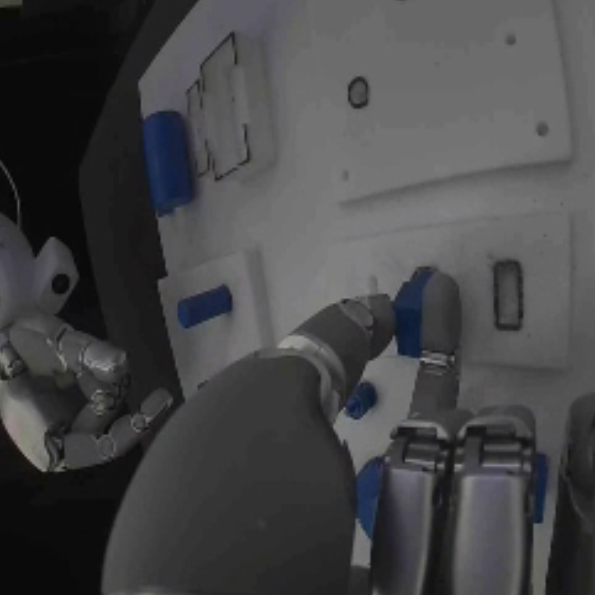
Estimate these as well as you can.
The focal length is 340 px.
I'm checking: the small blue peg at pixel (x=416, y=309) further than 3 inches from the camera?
Yes.
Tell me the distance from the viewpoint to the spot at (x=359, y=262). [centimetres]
16 centimetres.
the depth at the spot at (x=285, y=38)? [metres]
0.18 metres.
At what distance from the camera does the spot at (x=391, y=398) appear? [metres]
0.17 metres.
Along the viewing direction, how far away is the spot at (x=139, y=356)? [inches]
16 inches.
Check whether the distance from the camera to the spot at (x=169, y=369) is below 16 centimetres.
No.
